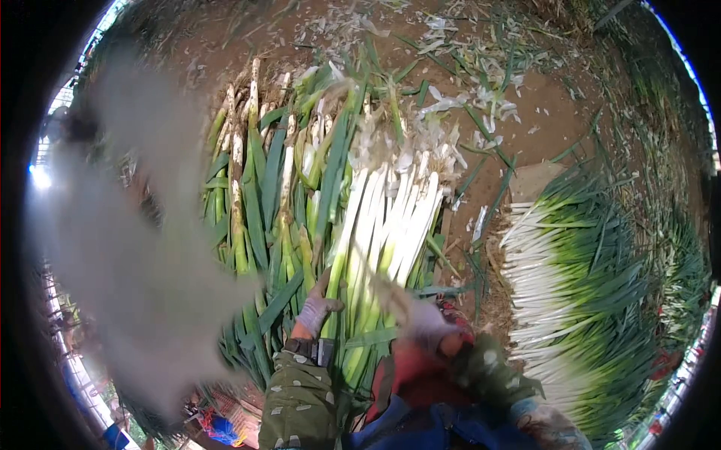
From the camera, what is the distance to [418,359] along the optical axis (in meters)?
0.45

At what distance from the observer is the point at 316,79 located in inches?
23.99

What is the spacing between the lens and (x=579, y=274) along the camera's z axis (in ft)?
2.68

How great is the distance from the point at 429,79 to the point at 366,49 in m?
0.40

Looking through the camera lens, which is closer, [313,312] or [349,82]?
[313,312]

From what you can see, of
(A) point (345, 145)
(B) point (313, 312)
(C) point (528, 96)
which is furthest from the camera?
(C) point (528, 96)

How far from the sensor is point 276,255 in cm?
50.6

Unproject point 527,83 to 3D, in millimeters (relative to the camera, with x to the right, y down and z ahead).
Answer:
(962, -926, 1012)

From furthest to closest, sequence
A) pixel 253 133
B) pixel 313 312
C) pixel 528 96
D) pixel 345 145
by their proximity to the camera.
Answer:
pixel 528 96, pixel 345 145, pixel 253 133, pixel 313 312

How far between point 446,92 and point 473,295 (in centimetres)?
110.1

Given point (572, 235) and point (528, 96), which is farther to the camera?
point (528, 96)

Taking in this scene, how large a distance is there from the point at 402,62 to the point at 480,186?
31.32 inches

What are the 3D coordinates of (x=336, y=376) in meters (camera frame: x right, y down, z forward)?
(-0.091, 0.337, 0.444)

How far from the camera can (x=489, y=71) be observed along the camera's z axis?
1007 millimetres

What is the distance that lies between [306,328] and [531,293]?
3.428 feet

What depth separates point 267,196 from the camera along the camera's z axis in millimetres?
524

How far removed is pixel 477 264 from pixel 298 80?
1.12 m

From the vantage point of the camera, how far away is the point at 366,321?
49.9cm

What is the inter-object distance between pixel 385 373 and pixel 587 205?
140.9cm

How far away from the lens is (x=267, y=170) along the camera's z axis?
0.52 metres

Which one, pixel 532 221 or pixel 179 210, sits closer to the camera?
pixel 179 210

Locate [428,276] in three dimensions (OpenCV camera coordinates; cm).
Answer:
(18.0, 16.6, 77.6)

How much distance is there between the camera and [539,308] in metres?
0.87
